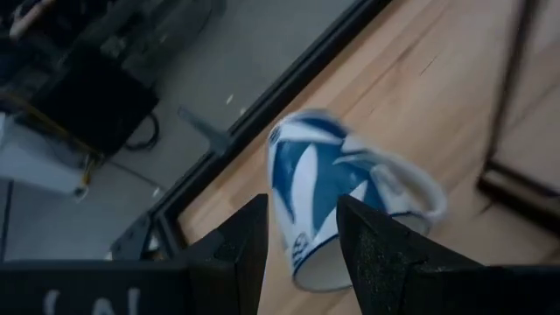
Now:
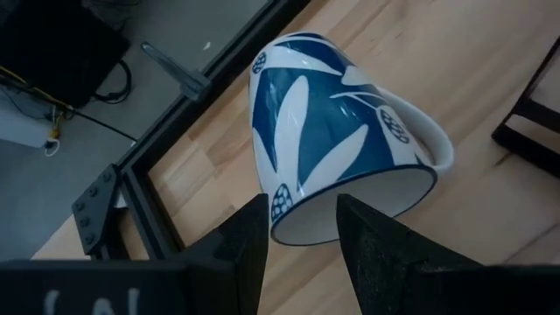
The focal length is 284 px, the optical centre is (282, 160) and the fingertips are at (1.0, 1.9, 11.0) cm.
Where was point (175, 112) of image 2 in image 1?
[203, 166]
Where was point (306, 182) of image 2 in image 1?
[319, 231]
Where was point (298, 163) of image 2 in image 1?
[313, 215]
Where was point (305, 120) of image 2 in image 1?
[316, 180]
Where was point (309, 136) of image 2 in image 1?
[320, 193]
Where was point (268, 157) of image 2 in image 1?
[287, 210]
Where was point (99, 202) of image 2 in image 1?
[134, 244]
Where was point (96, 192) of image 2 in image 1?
[132, 236]
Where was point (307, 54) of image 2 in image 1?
[313, 129]
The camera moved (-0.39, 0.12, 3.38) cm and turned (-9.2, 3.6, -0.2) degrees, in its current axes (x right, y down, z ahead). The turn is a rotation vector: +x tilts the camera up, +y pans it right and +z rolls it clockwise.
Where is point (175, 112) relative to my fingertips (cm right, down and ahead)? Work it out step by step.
In image 1: (203, 166)
Lens distortion: small
With the camera's turn undone = (203, 166) rotated by (9.2, -3.6, 0.2) degrees = (183, 119)
Shift in x = 183 - 175 = 8 px, too small to triangulate
Depth ≈ 27.1 cm
Right of the camera = (x - centre x) * depth / focal length = (175 - 282) * 27.1 / 284 = -10.2 cm
Down from the camera = (y - centre y) * depth / focal length = (112 - 160) * 27.1 / 284 = -4.6 cm
From the fingertips = (right, down, depth) - fingertips = (-10.2, -4.6, 27.1) - (1.0, 1.9, 11.0) = (-11.2, -6.5, 16.1) cm
Between the fingers? no
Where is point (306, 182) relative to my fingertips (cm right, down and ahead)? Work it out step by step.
In image 1: (319, 231)
Lens distortion: small
With the camera's turn undone = (319, 231) rotated by (9.2, -3.6, 0.2) degrees = (300, 184)
Shift in x = 300 - 306 = -6 px, too small to triangulate
Depth ≈ 11.6 cm
Right of the camera = (x - centre x) * depth / focal length = (306 - 282) * 11.6 / 284 = 1.0 cm
Down from the camera = (y - centre y) * depth / focal length = (182 - 160) * 11.6 / 284 = 0.9 cm
From the fingertips = (right, down, depth) - fingertips = (1.0, 0.9, 11.6) - (1.0, 1.9, 11.0) = (0.0, -1.0, 0.6) cm
Between the fingers? maybe
